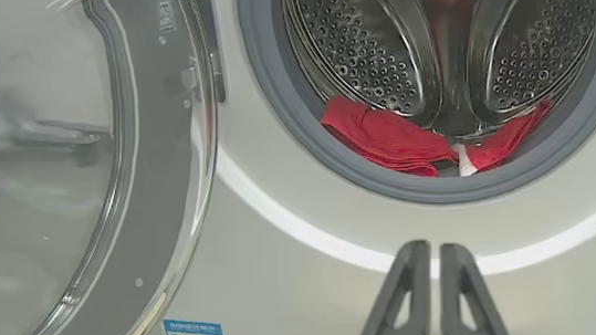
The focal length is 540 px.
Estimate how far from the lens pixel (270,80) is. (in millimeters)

approx. 511 mm

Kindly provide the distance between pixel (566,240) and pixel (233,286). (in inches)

approx. 13.6 in

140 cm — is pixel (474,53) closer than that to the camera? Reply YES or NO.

YES

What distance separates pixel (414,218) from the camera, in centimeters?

approx. 52.9 cm

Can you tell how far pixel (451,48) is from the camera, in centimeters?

approx. 79.6 cm

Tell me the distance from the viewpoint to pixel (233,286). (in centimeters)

approx. 59.6 cm

